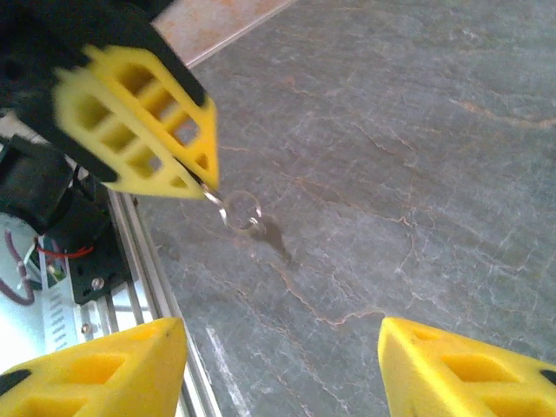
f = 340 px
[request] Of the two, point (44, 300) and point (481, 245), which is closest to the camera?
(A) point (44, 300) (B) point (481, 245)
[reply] B
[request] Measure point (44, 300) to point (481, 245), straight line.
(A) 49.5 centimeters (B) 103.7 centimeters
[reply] A
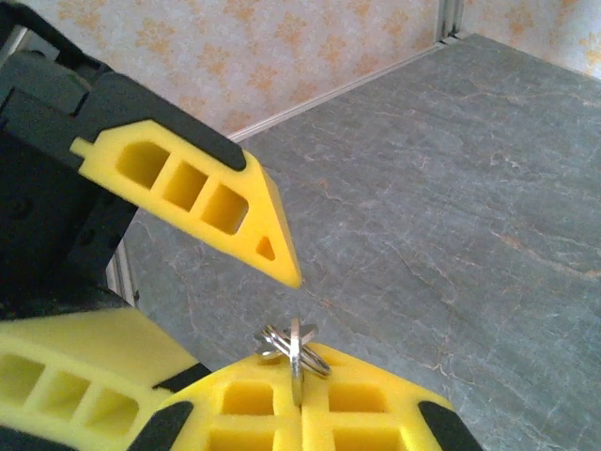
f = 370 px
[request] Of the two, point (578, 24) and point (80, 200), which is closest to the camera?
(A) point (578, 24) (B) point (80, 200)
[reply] B
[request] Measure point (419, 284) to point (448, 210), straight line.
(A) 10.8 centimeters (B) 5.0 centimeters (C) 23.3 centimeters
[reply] A
